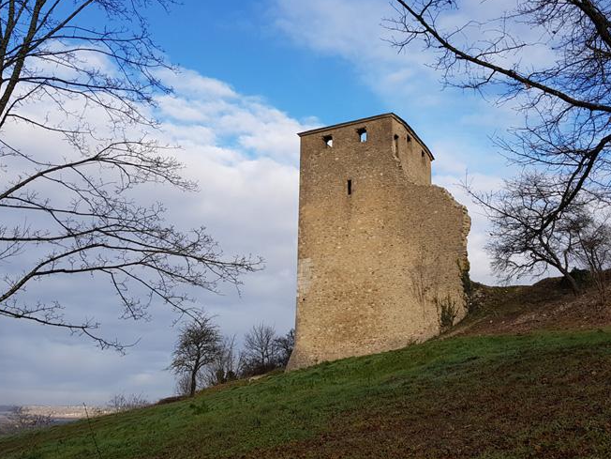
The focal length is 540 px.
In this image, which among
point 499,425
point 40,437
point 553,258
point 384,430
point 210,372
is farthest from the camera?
point 210,372

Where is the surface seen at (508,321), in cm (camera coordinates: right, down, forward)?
(720, 326, 1852)

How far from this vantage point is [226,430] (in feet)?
30.5

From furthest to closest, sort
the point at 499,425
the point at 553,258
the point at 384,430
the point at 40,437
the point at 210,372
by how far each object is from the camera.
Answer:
1. the point at 210,372
2. the point at 553,258
3. the point at 40,437
4. the point at 384,430
5. the point at 499,425

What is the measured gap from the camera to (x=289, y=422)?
874 centimetres

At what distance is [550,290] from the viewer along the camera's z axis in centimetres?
2218

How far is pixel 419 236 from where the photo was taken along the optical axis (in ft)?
70.4

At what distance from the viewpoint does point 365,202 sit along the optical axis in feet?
74.3

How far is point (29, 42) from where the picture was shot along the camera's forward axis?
5.51 meters

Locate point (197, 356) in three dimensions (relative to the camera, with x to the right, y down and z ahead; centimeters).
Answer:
(-621, 732, 3161)

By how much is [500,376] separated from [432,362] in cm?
376

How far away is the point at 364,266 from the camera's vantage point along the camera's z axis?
22.1 meters

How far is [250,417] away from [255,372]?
2512cm

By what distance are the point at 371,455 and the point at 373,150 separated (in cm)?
1814

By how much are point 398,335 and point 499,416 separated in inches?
578

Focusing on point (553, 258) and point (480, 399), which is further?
point (553, 258)

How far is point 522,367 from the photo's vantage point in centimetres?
875

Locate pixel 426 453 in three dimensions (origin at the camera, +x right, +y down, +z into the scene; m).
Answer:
(1.26, 2.33, 5.49)

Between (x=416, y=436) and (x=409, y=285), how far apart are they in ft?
49.3

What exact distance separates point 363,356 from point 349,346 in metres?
2.34

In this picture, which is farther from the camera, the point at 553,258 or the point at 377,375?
the point at 553,258

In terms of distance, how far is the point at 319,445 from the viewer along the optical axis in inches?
271

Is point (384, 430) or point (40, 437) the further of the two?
point (40, 437)
